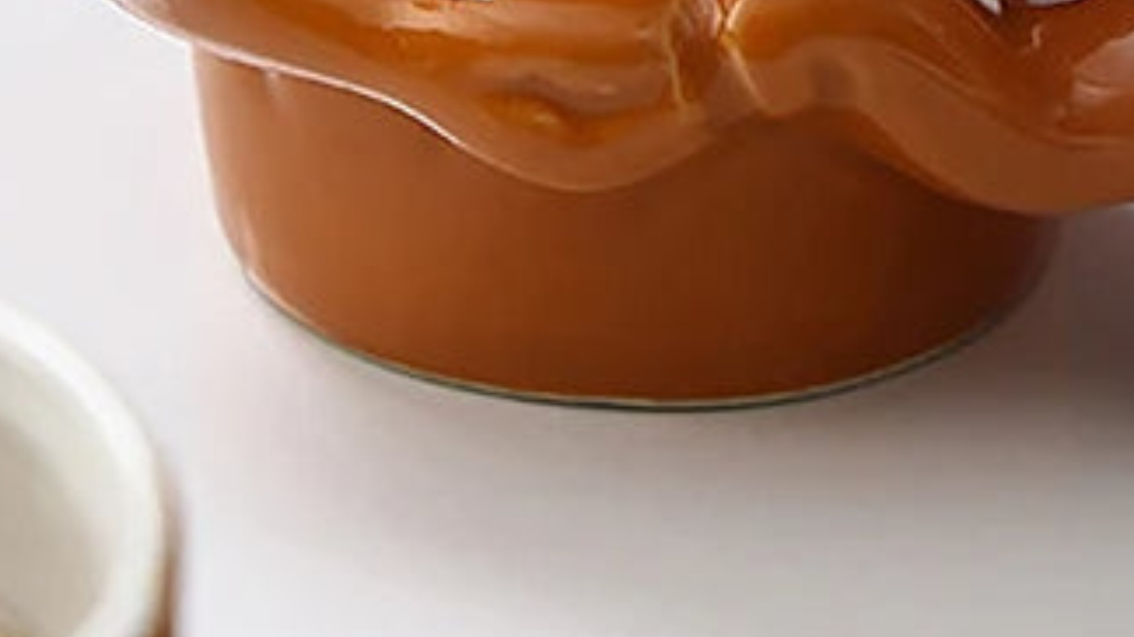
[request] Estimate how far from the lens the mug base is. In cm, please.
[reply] 53.0cm
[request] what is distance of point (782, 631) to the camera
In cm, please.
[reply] 51.4cm
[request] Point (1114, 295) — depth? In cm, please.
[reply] 55.6cm
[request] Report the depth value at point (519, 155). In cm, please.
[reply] 51.1cm
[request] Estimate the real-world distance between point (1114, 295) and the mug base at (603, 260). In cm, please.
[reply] 5.0cm
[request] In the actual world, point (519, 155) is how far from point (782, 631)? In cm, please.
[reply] 4.2cm
